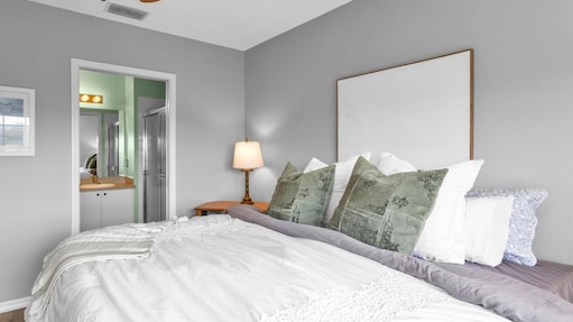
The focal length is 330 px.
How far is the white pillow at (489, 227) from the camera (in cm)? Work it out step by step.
Edges: (490, 196), (485, 266)
Real span ≈ 34.8 cm
Apparent span = sqrt((490 - 485)^2 + (266 - 196)^2) = 70 px
Depth = focal length * real span / apparent span = 330 * 34.8 / 70 = 164.1 cm
